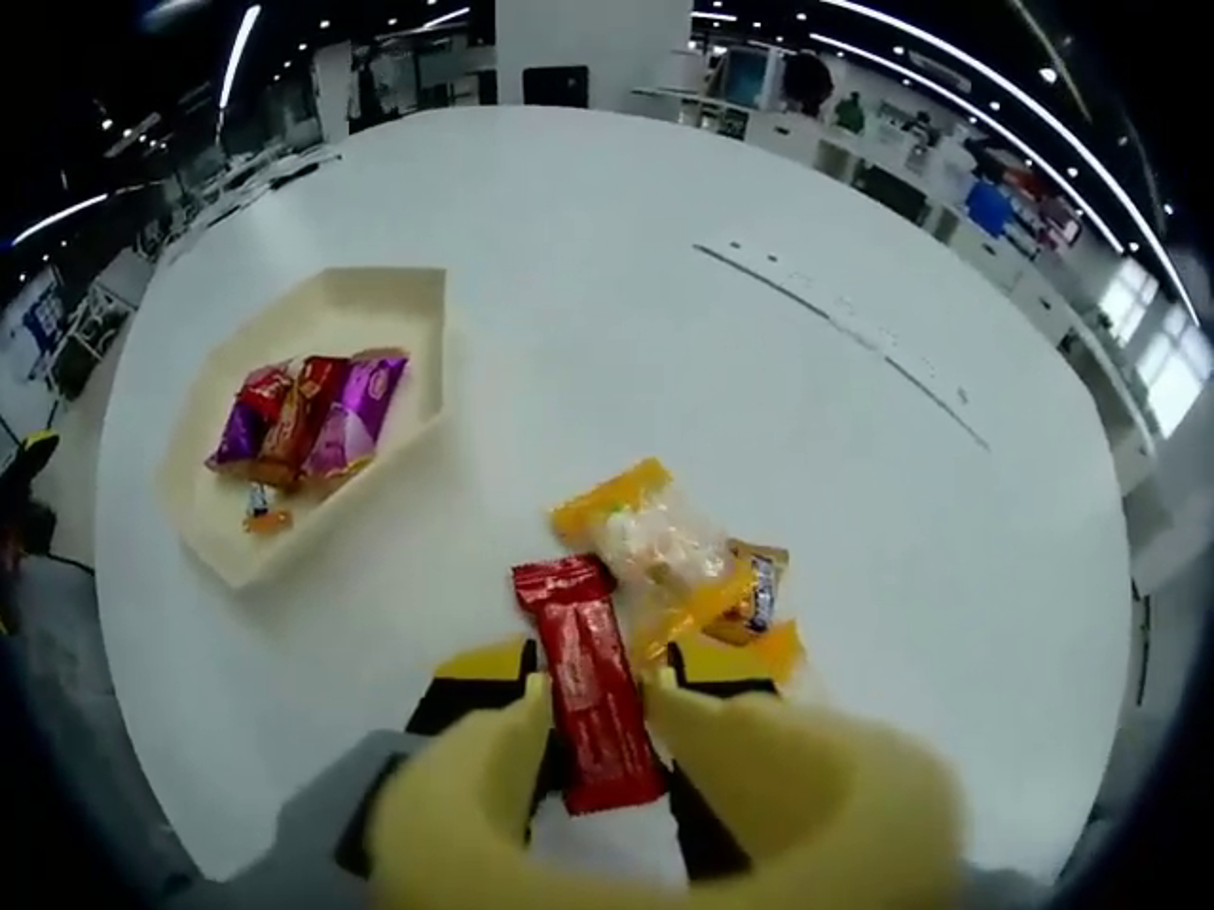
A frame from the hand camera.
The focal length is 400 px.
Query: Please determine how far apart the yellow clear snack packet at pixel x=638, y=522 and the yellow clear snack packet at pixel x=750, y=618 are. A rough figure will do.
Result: It comes to 5 centimeters.
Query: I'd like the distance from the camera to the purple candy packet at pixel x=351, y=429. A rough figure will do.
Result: Approximately 15 centimeters.
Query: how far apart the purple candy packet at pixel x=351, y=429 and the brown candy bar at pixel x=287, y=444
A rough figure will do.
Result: Around 4 centimeters.
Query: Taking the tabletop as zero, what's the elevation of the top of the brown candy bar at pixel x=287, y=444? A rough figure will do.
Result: Its top is 2 centimeters up.
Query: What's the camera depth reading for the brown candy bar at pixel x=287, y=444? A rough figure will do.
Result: I'd say 15 centimeters.
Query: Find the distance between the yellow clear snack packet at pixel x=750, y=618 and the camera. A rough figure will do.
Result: Estimated at 13 centimeters.
